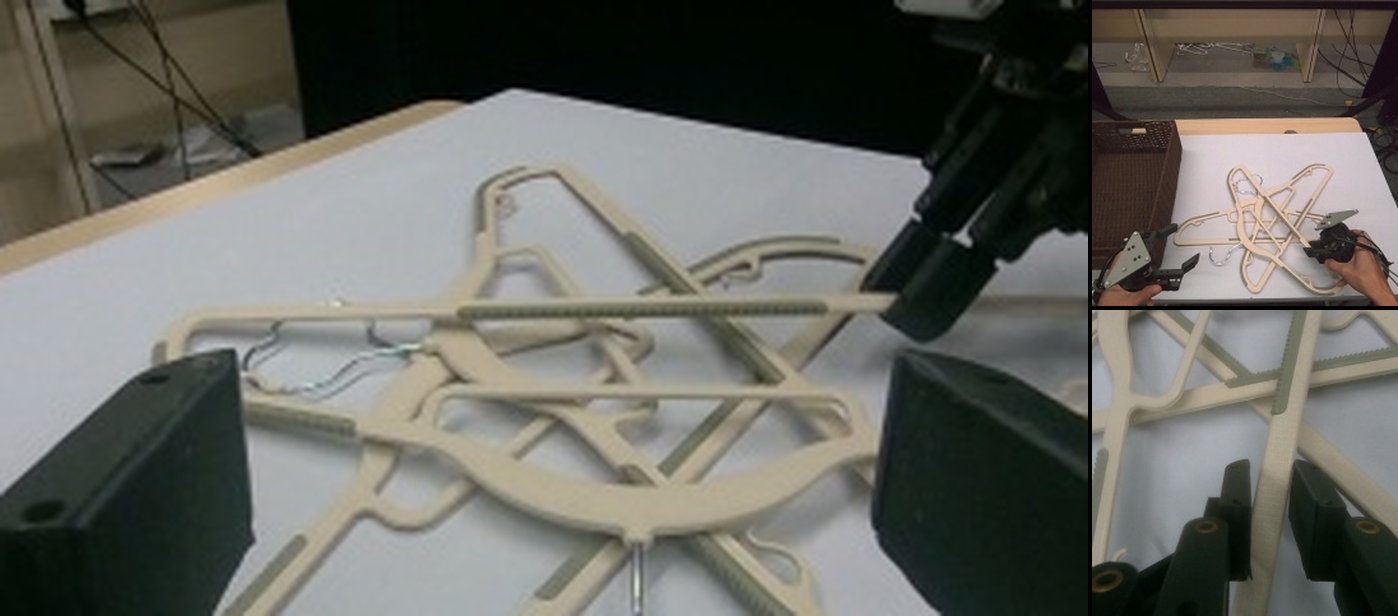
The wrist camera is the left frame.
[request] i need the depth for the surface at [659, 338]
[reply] Somewhere near 37.4 cm.
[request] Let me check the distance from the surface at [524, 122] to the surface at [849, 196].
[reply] About 25.2 cm.
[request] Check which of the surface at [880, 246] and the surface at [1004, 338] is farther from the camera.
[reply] The surface at [880, 246], it's more distant.
